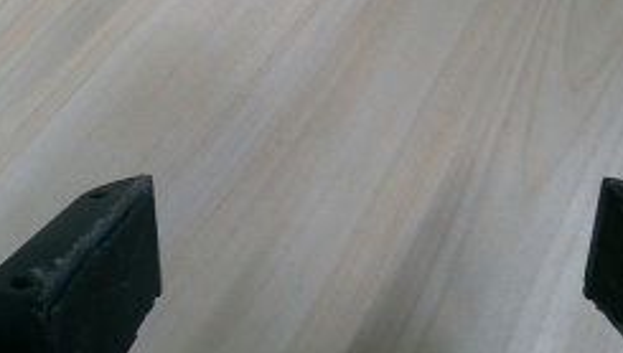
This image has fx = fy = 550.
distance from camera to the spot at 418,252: 140 mm
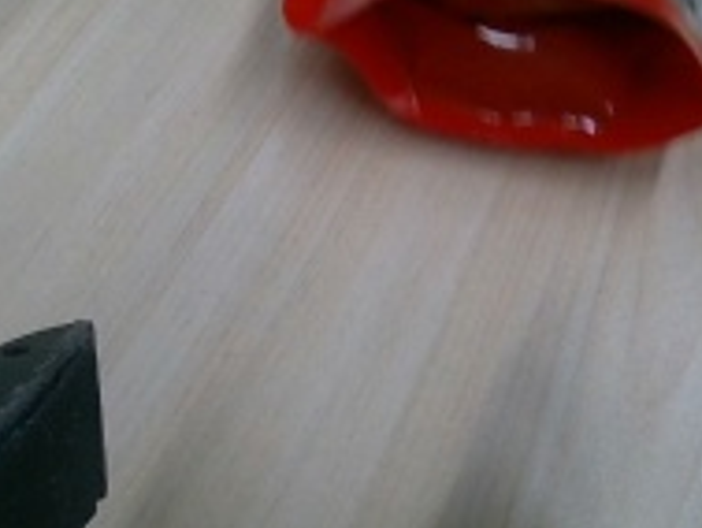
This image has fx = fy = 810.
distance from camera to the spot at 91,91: 146 mm
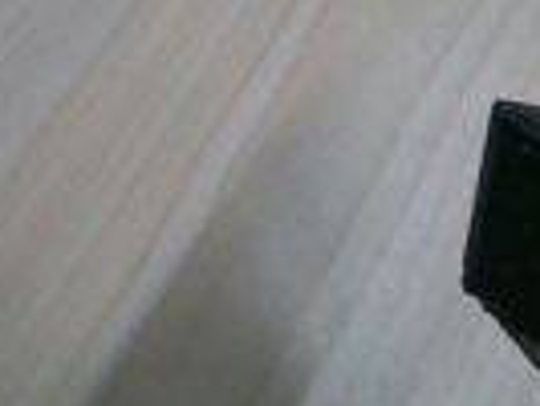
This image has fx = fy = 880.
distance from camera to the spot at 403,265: 140 mm
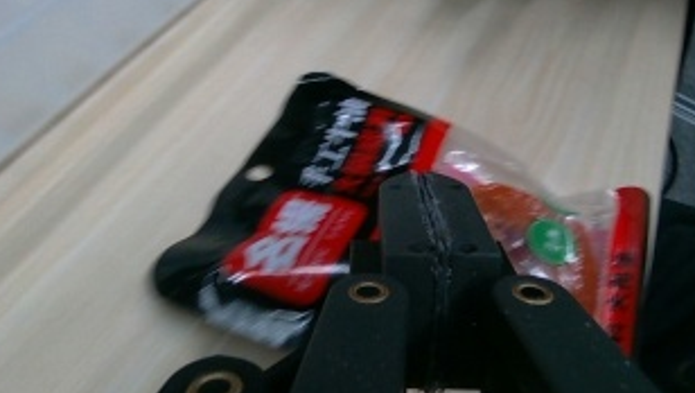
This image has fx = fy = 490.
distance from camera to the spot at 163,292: 156 mm
